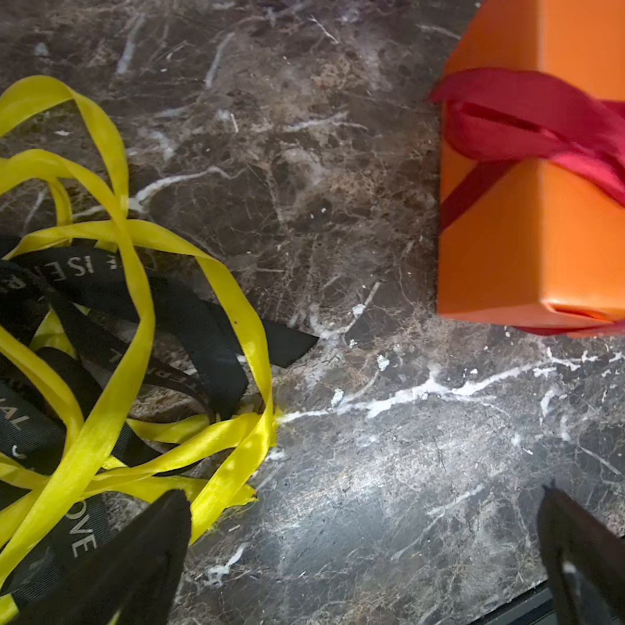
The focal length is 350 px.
**Question:** How far forward is the black ribbon at pixel 191,329, measured from the fingertips along where the gripper points?
A: 3 inches B: 5 inches
**Answer:** B

**Question:** what's the side-to-side gap from the fingers to the yellow ribbons at pixel 95,433
A: right by 5 inches B: left by 5 inches
**Answer:** B

**Question:** Does the black ribbon at pixel 191,329 appear on the right-hand side relative to the gripper?
A: Yes B: No
**Answer:** B

**Question:** What's the approach-axis offset to the yellow ribbons at pixel 95,433 from the fingertips?
A: 5 inches B: 3 inches
**Answer:** B

